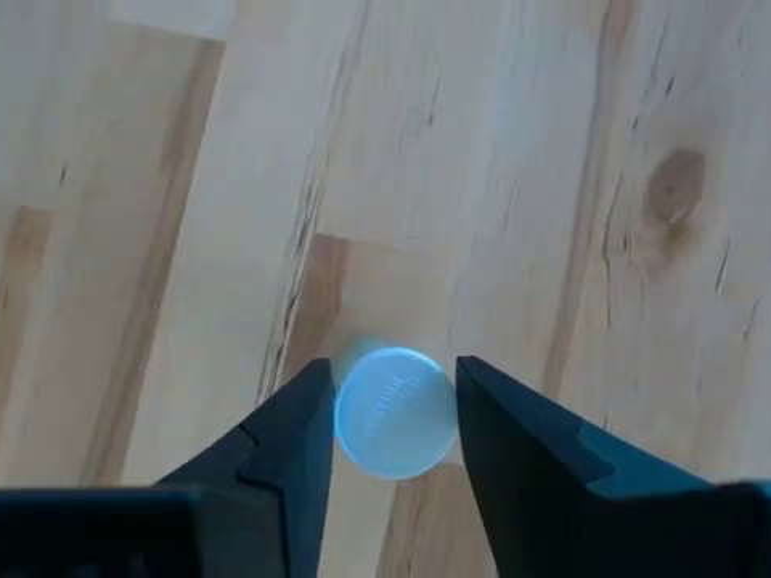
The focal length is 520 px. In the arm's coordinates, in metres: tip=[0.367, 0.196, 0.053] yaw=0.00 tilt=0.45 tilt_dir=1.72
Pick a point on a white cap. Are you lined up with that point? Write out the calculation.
White cap: pixel (397, 394)
Going straight down, the gripper lands at: (402, 376)
Gap right in the image: about -0.001 m
Gap up in the image: about -0.003 m
Image right, in the arm's axes = (cos(yaw), sin(yaw)) = (cos(0.00), sin(0.00)) = (1.000, 0.000)
Image up, in the arm's axes = (-sin(yaw), cos(yaw)) = (0.000, 1.000)
Move = gap right * image right + gap up * image up = -0.001 * (1.000, 0.000) + (-0.003) * (0.000, 1.000) = (-0.001, -0.003) m
New position = tip + move = (0.367, 0.196) + (-0.001, -0.003) = (0.366, 0.193) m
Length of the move = sqrt((-0.001)^2 + (-0.003)^2) = 0.003 m
Lined up (within 0.02 m)? 0.003 < 0.02, so yes
